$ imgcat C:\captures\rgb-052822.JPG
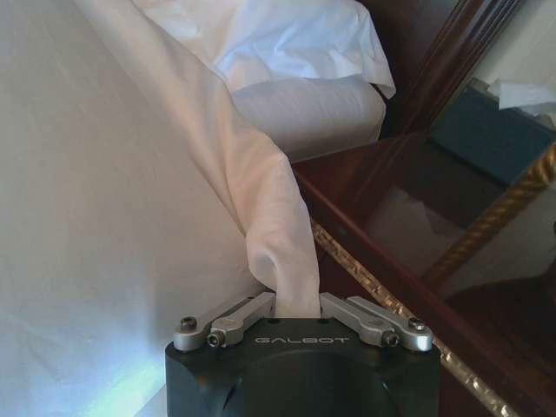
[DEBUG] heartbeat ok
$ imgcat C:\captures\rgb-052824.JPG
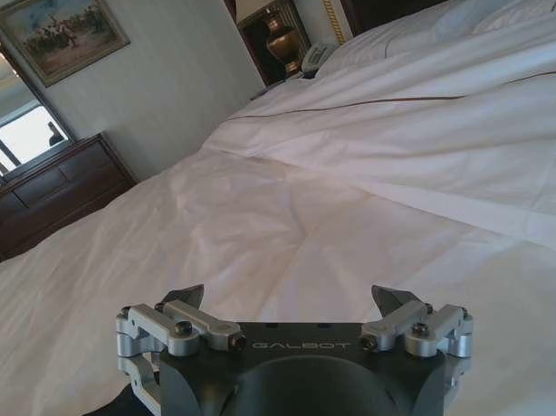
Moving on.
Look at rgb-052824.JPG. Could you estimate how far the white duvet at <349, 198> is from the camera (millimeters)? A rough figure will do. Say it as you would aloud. Five hundred eighty-one millimetres.
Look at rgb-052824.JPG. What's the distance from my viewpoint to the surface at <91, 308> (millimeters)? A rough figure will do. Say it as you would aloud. Six hundred twenty-five millimetres.
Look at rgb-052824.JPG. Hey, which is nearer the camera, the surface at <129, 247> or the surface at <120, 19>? The surface at <129, 247>.
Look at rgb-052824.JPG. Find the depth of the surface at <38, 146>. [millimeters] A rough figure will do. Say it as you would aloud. Two thousand eight hundred thirty-nine millimetres.
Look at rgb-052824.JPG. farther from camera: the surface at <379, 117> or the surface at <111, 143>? The surface at <111, 143>.
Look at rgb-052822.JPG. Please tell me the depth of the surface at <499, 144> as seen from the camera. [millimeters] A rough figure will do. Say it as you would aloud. Six hundred thirty millimetres.
